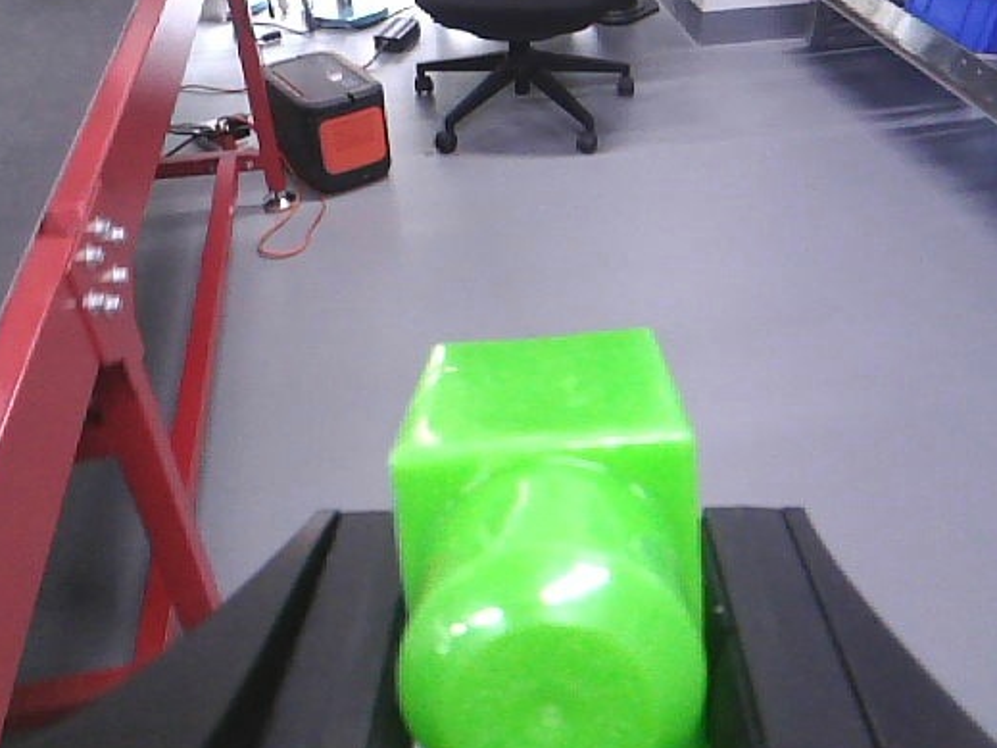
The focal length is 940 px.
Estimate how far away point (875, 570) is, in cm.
140.0
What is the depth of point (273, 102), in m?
2.29
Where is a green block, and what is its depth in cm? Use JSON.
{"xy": [544, 539], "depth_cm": 8.7}
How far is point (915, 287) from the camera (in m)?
1.96
